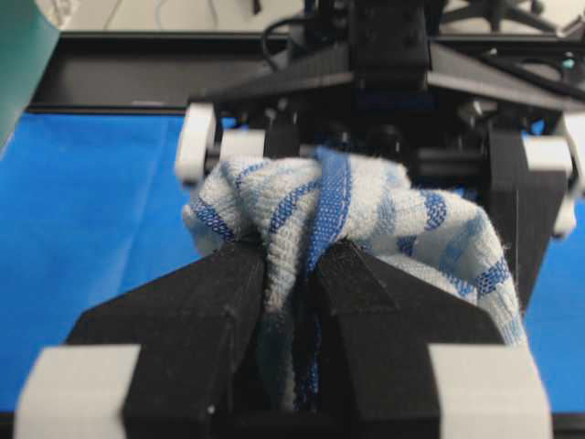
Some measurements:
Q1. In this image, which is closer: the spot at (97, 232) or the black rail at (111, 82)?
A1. The spot at (97, 232) is in front.

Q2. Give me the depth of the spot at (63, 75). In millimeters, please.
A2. Depth: 777 mm.

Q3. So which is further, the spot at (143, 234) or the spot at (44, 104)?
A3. Probably the spot at (44, 104).

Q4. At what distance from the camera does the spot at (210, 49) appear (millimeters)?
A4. 812 mm.

